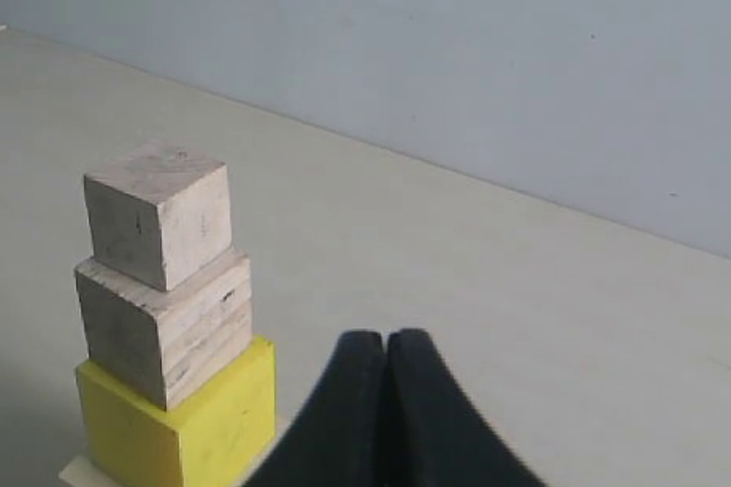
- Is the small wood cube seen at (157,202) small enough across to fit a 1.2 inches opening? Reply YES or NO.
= NO
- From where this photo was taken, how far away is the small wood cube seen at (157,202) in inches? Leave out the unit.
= 11.1
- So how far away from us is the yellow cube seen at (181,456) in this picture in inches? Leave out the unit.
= 12.5
